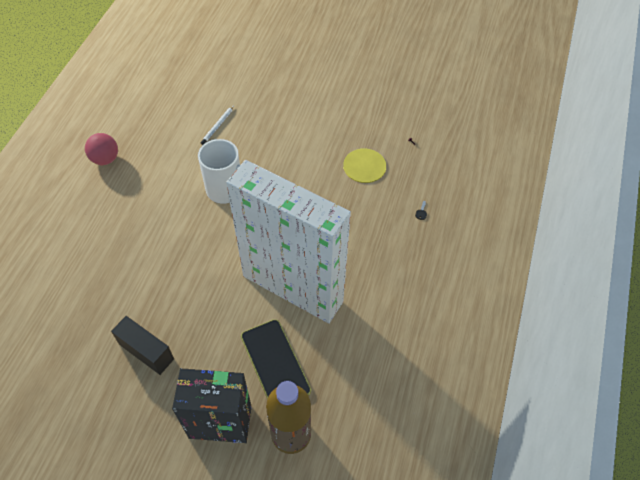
- Width of the coaster greater than 0.2 m?
- no
- Next, the distance between the coaster at (364, 165) and the mug at (218, 159).
- Around 0.30 m, point to point.
- Grasp planning: width of the block at (143, 345)?
- 0.04 m wide.
